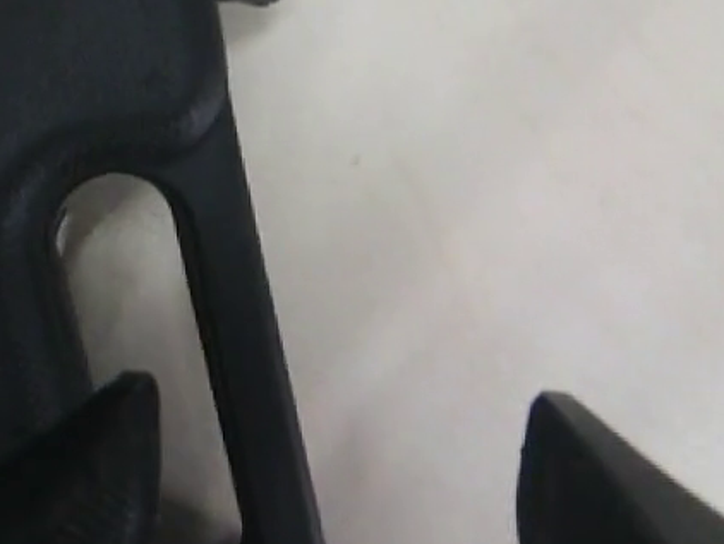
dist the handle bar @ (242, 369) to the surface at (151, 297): 5.9 centimeters
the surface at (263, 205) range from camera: 21.1 centimeters
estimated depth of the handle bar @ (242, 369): 15.4 centimeters
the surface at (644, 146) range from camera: 25.0 centimeters
